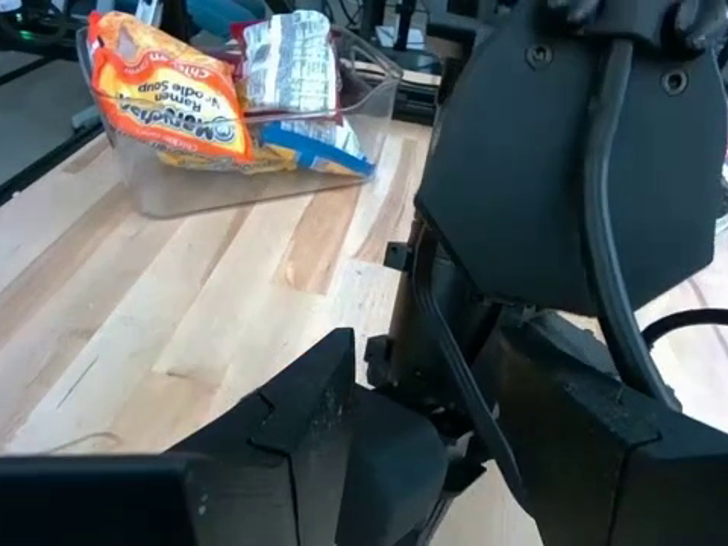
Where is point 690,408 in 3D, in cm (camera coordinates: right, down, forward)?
(22.5, 9.4, 32.7)

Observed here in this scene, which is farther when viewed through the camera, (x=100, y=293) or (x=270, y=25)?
(x=270, y=25)

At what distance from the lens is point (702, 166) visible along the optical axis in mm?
101

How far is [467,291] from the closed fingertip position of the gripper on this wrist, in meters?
0.07

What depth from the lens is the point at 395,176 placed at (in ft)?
1.69

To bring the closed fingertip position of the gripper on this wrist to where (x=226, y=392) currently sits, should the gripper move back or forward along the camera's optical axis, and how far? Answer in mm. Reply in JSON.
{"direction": "forward", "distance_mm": 197}

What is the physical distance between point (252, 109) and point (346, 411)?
1.312ft

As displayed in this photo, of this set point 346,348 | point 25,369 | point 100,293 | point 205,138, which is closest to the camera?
point 346,348

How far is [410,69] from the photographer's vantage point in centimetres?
74.5

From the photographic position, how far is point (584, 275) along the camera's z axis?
0.10 meters

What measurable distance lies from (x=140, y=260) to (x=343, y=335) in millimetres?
327

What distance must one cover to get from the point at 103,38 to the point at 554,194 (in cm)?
41.5

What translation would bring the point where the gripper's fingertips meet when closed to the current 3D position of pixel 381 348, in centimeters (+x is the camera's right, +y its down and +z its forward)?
(-0.8, 1.4, 10.7)

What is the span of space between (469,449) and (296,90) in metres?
0.35

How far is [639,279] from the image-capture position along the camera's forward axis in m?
0.10

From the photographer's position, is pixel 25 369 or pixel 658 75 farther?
pixel 25 369

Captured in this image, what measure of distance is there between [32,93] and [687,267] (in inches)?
123.66

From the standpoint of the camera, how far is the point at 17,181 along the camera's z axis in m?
0.44

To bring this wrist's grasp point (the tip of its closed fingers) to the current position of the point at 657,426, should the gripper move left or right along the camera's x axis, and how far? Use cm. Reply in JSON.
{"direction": "right", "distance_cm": 2.3}

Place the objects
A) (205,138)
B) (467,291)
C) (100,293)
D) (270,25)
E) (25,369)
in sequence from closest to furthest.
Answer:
(467,291) < (25,369) < (100,293) < (205,138) < (270,25)

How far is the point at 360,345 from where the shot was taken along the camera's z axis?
342 millimetres

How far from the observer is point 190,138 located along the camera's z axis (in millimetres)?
399

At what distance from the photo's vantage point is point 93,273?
36.6 cm

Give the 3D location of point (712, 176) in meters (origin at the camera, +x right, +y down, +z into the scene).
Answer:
(0.074, -0.021, 0.101)

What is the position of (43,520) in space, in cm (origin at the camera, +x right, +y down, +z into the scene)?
(-2.4, 1.9, 3.8)

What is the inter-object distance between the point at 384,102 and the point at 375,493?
405mm

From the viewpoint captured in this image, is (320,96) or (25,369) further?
(320,96)
